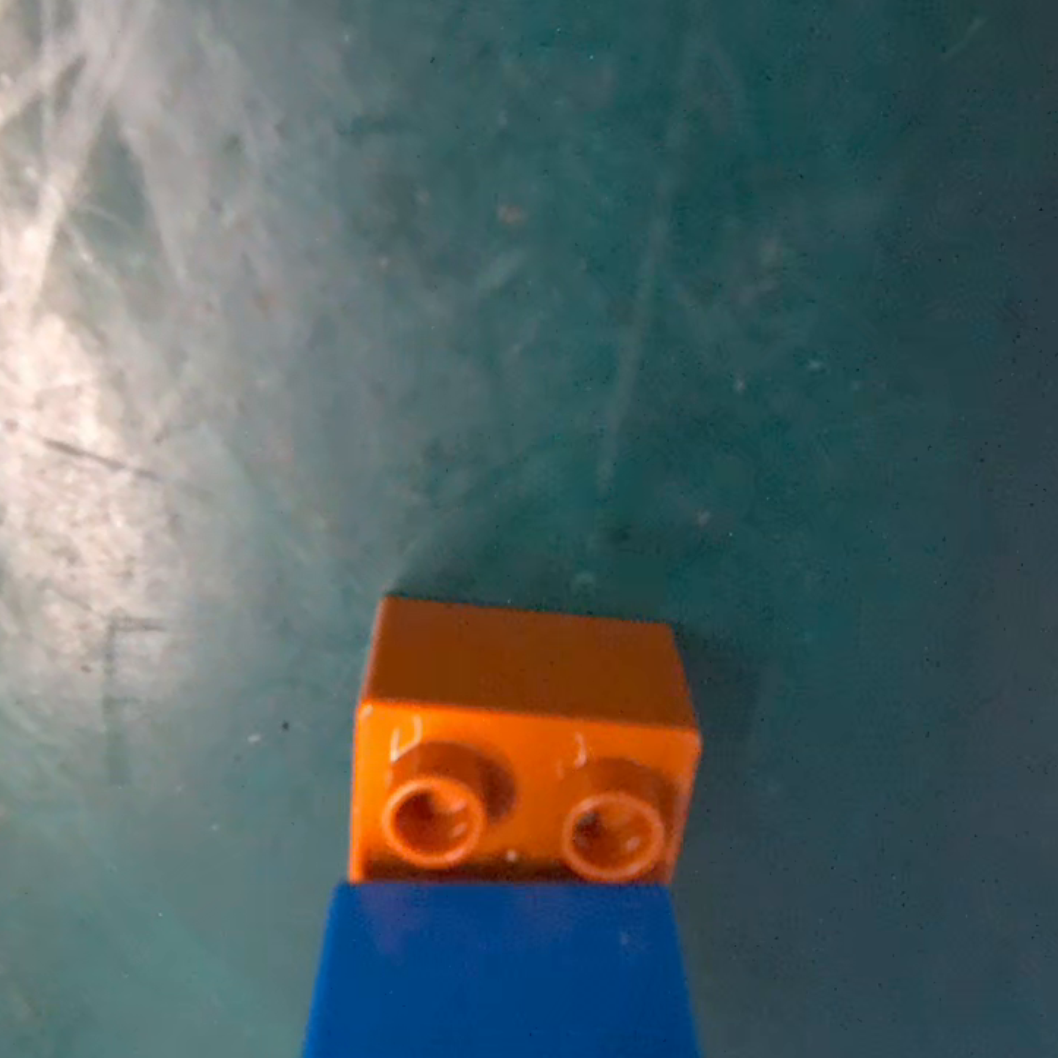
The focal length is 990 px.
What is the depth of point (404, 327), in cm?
9.4
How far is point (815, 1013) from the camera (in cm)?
13.1
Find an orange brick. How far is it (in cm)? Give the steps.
Position in the image: (523, 732)
Opposite edges: (354, 738), (698, 753)
Apparent size = √((698 − 354)² + (753 − 738)²) = 344 px
Real size ≈ 3.1 cm
Depth = focal length × real size ÷ apparent size = 990 × 3.1 ÷ 344 = 8.9 cm
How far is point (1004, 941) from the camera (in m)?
0.126
